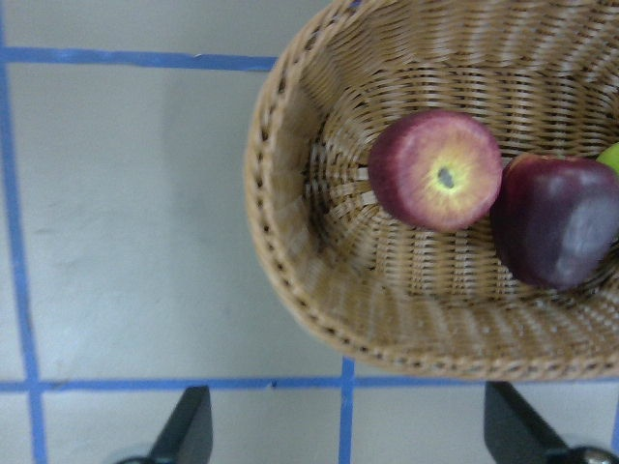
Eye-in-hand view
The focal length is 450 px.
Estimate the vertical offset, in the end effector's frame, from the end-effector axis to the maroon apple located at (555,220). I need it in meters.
The gripper's vertical error to the maroon apple located at (555,220), expressed in its own frame, is 0.054 meters up.

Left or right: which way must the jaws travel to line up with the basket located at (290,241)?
For the basket located at (290,241), it's left.

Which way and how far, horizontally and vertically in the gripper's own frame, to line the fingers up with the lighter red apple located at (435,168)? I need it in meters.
It's 0.057 meters to the right and 0.084 meters up in the gripper's frame.

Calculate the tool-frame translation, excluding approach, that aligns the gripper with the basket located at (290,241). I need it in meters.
The alignment correction needed for the basket located at (290,241) in the tool frame is 0.026 meters to the left and 0.041 meters up.

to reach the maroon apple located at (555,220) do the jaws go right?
Yes

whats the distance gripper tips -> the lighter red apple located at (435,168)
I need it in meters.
roughly 0.144 meters

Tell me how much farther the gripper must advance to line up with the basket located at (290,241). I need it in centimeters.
It's 11.8 centimeters.

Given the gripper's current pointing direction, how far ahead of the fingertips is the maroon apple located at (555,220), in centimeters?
About 11.0 centimeters along the axis.

